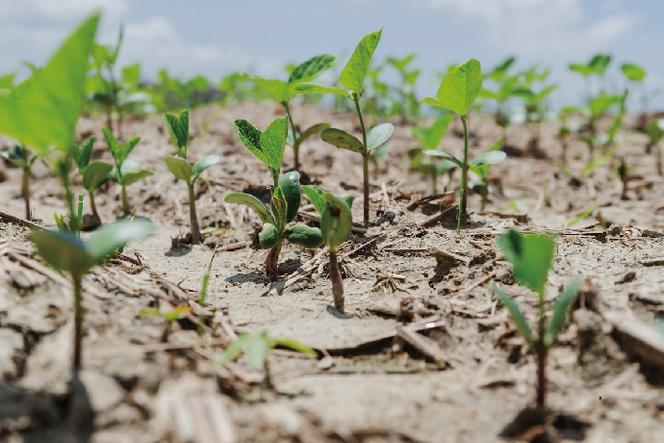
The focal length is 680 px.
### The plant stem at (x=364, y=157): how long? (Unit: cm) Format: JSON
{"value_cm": 7.5}

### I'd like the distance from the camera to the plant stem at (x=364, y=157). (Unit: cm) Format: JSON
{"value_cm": 38.7}

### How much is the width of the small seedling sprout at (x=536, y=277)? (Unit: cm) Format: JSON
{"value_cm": 2.7}

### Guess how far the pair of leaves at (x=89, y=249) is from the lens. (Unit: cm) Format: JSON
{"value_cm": 21.4}

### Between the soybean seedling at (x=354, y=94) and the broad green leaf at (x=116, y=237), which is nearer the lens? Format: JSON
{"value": "broad green leaf"}

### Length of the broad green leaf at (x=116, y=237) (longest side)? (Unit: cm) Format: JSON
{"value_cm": 2.2}

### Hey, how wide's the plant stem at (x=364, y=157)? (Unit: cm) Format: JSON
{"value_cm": 0.3}

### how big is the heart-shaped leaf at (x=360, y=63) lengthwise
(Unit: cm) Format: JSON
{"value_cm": 3.6}

